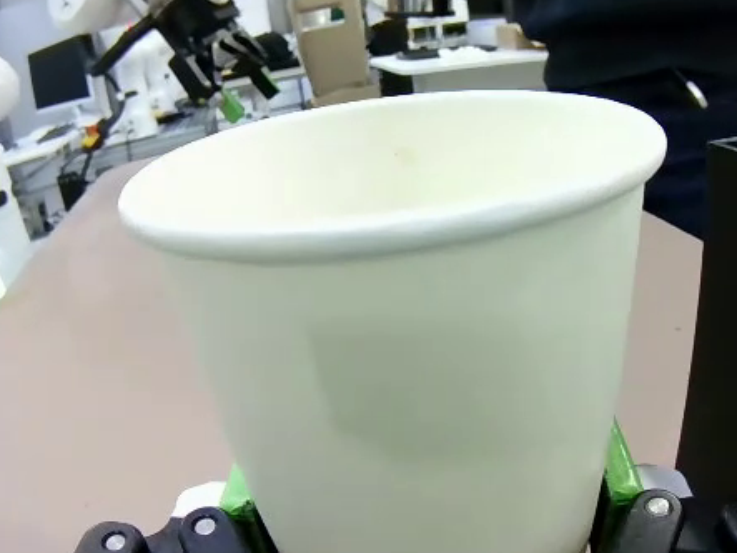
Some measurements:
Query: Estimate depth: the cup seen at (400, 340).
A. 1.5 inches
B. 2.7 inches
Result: B. 2.7 inches
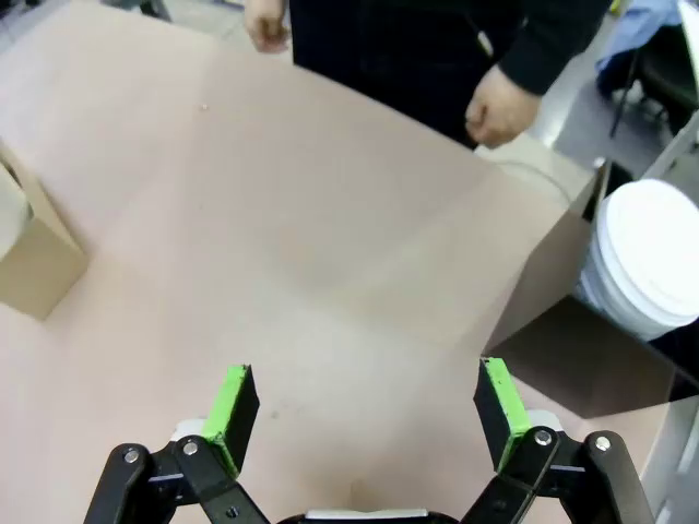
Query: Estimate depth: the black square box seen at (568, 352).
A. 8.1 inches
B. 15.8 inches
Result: A. 8.1 inches
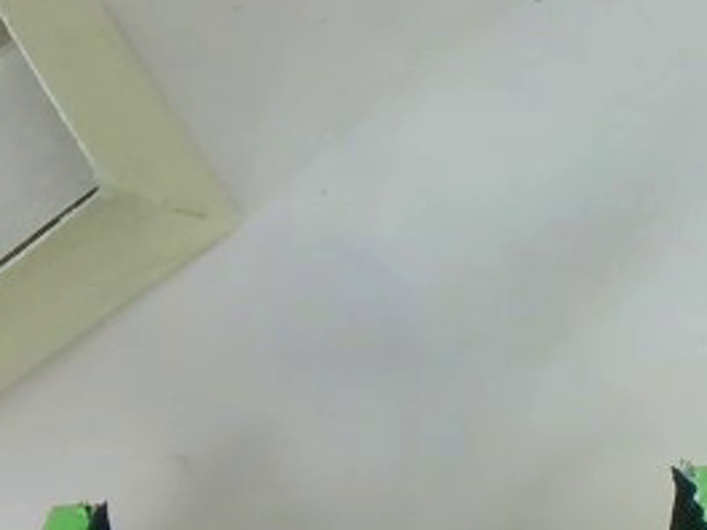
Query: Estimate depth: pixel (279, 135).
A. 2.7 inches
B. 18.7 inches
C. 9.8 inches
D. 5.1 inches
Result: C. 9.8 inches
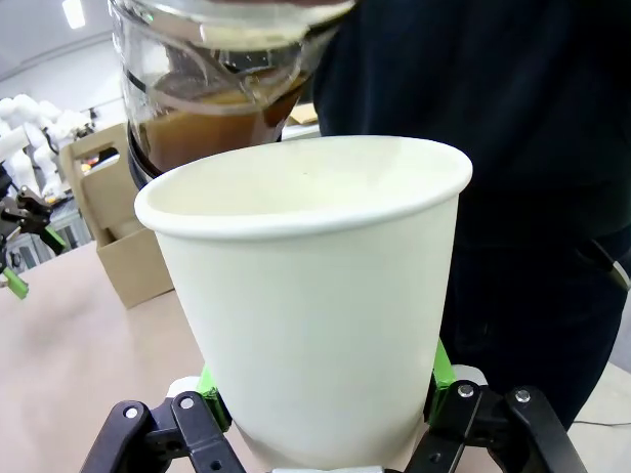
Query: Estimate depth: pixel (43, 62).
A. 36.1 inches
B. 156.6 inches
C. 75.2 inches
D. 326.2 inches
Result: B. 156.6 inches
